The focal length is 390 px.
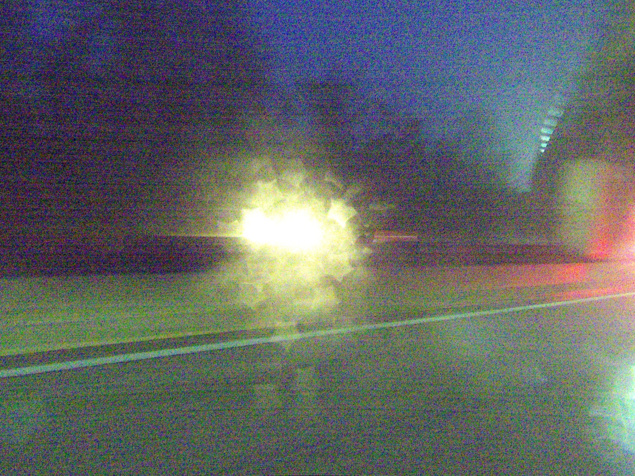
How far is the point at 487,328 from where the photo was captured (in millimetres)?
6540

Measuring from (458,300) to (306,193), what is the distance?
135ft

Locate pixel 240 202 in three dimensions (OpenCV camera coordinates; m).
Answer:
(-7.91, -3.51, 40.14)

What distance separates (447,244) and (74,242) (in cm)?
1029

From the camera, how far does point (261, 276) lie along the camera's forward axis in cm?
686

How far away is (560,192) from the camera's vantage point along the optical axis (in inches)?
599

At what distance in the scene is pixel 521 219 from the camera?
50.5 m

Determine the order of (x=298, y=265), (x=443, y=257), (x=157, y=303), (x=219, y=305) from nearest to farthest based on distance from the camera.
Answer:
(x=157, y=303), (x=219, y=305), (x=298, y=265), (x=443, y=257)

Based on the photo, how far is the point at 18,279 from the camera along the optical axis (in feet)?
16.6

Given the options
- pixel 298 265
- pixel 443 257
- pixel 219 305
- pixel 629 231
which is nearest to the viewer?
pixel 219 305

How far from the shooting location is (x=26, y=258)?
21.3ft

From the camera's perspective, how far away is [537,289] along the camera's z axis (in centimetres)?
1136

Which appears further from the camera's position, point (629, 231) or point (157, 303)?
point (629, 231)

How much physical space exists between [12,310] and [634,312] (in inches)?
436

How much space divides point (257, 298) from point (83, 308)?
262 cm

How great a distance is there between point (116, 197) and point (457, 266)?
104 ft

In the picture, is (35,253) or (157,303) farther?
(35,253)

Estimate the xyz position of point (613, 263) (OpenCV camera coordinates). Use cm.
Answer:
(1091, 90, 1448)

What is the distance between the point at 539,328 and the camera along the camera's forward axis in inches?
262

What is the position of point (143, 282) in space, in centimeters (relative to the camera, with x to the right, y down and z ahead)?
(-261, 64, 584)

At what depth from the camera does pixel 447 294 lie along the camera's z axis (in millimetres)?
9271

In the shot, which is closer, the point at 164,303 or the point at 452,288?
the point at 164,303

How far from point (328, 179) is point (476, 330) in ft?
183
